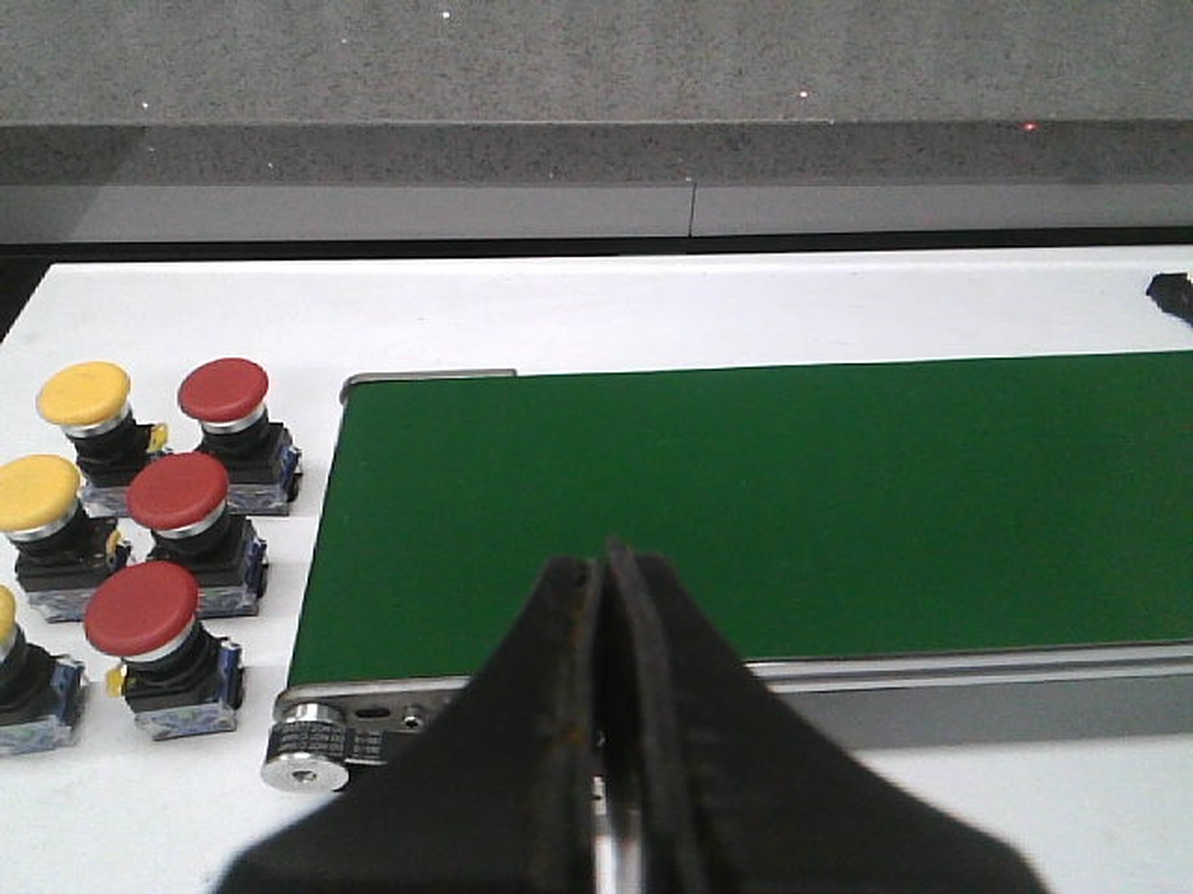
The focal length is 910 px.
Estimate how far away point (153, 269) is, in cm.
59.1
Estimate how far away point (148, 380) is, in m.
0.517
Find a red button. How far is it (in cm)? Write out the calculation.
Location: (226, 390)
Edges: (179, 390), (265, 390)
Size in the image = 265 - 179 = 86 px
Actual size ≈ 3.7 cm
Depth = focal length · actual size / size in the image = 910 · 3.7 / 86 = 39.2 cm
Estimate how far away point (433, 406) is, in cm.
40.7
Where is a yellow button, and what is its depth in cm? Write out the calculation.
Location: (88, 392)
Edges: (40, 393), (127, 393)
Size in the image = 127 - 40 = 87 px
Actual size ≈ 3.7 cm
Depth = focal length · actual size / size in the image = 910 · 3.7 / 87 = 38.7 cm
